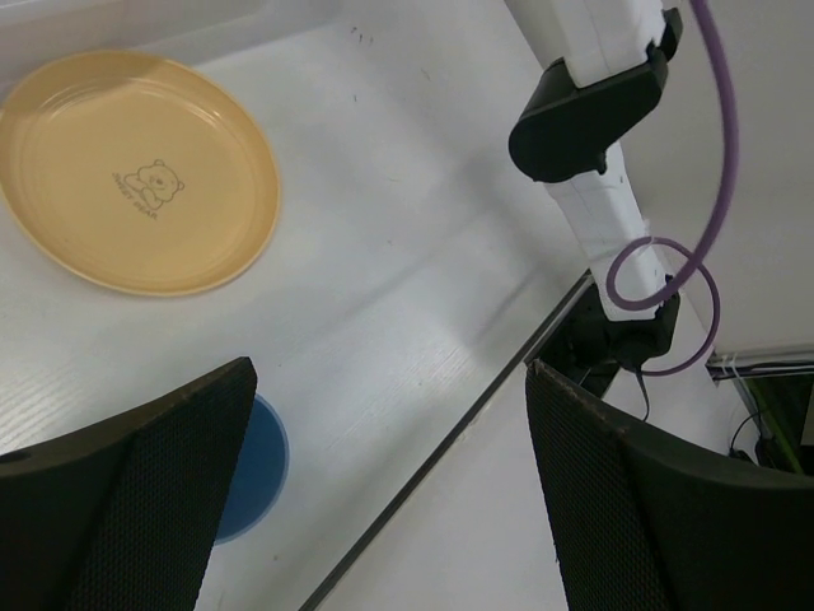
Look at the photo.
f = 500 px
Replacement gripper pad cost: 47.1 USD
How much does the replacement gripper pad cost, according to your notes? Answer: The replacement gripper pad costs 47.1 USD.
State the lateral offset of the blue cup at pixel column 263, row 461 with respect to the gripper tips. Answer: left: 81 millimetres
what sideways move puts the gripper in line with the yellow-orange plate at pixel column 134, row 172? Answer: left: 212 millimetres
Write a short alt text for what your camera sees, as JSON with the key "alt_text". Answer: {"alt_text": "A gripper's view of a white tabletop with a bear-printed plate, a round object behind one jaw, and a robot arm"}
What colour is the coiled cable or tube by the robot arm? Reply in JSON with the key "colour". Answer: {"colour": "purple"}
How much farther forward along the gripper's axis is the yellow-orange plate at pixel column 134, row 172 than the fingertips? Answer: roughly 248 millimetres
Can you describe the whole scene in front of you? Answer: I'm looking down at a white surface with a yellowish plate at the upper left and a round blue object partly hidden by my left jaw. A white and black robot arm with a looping purple cable stands at the upper right. My two dark gripper jaws fill the lower corners.
